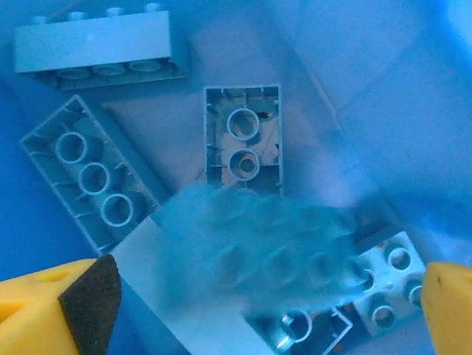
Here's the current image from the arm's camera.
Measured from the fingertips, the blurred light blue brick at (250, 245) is 2.2cm away.
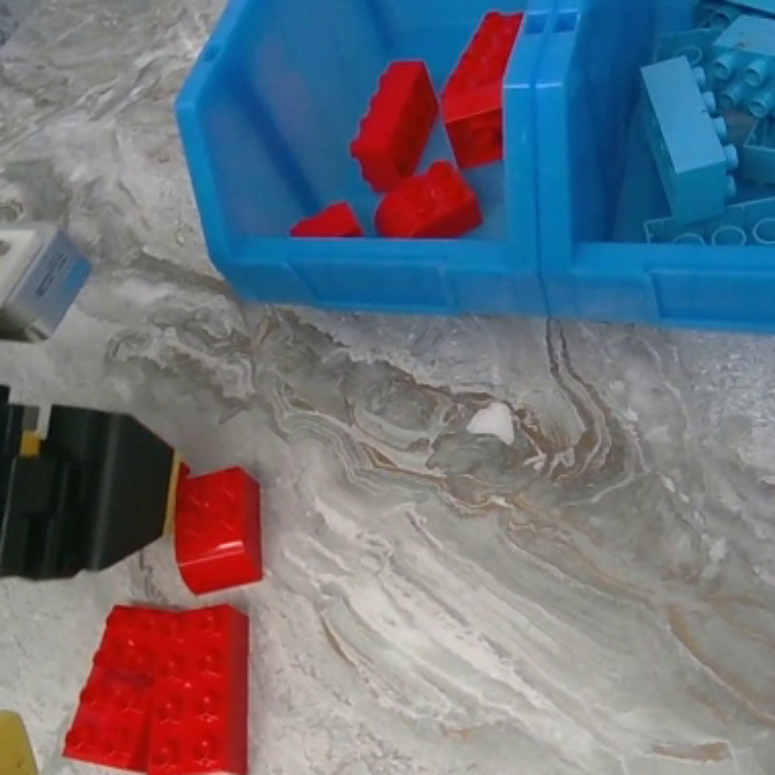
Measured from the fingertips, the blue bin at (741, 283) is 24.2cm away.
